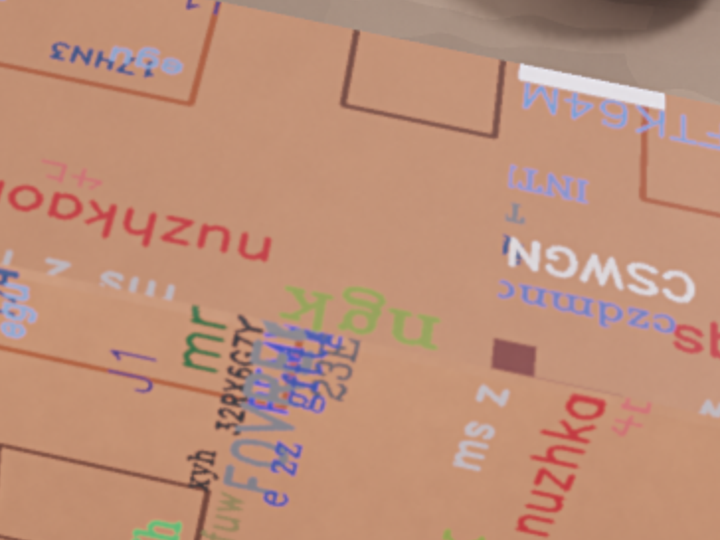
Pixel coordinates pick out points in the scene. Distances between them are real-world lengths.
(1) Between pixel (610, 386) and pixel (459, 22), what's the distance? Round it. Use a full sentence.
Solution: Measured point to point, pixel (610, 386) and pixel (459, 22) are 46 cm apart.
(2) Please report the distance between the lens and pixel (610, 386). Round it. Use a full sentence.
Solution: The camera is separated from pixel (610, 386) by 22 cm.
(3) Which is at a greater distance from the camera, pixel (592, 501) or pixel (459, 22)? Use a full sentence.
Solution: As for pixel (592, 501) and pixel (459, 22), the farther away is pixel (459, 22).
